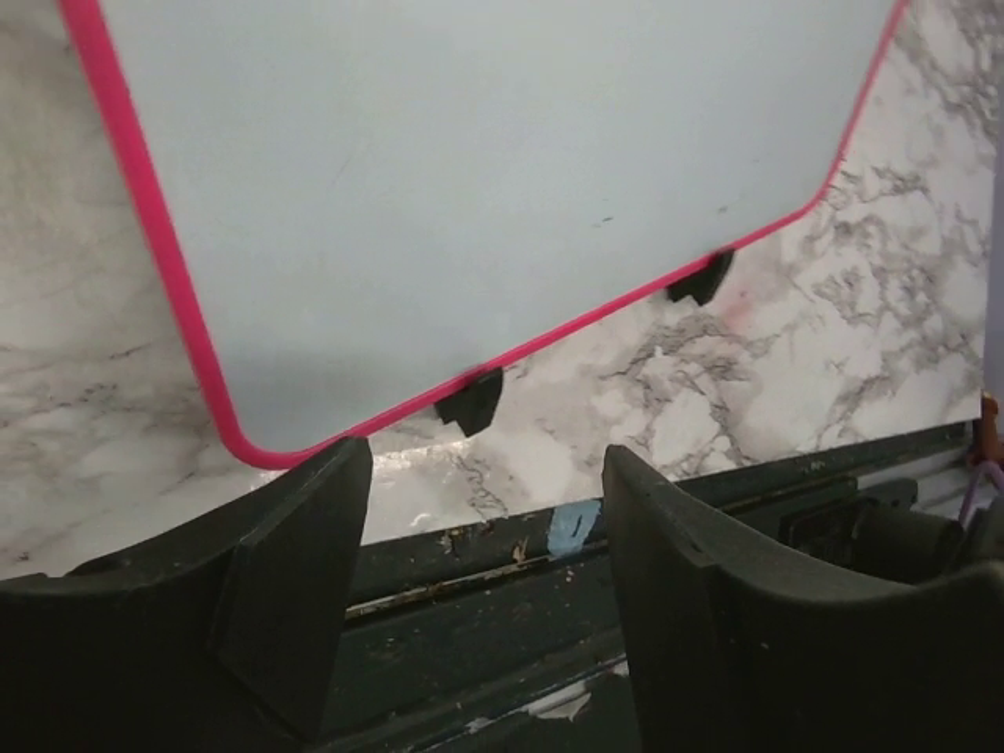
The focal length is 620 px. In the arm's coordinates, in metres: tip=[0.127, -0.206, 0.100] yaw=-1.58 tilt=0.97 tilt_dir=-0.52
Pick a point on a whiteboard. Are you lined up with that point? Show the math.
Whiteboard: at (392, 195)
Where the gripper would land if lowered straight down: (360, 427)
Gap right in the picture ≈ -0.002 m
Gap up in the picture ≈ 0.072 m
Picture right, in the arm's axes = (cos(yaw), sin(yaw)) = (cos(-1.58), sin(-1.58)) = (-0.009, -1.000)
Picture up, in the arm's axes = (-sin(yaw), cos(yaw)) = (1.000, -0.009)
Move = gap right · picture right + gap up · picture up = -0.002 · (-0.009, -1.000) + 0.072 · (1.000, -0.009) = (0.072, 0.001) m
Goal = tip + move = (0.127, -0.206) + (0.072, 0.001) = (0.199, -0.205) m
Distance to move = √(0.072² + 0.001²) = 0.072 m
Lined up (within 0.02 m)? 0.072 ≥ 0.02, so no
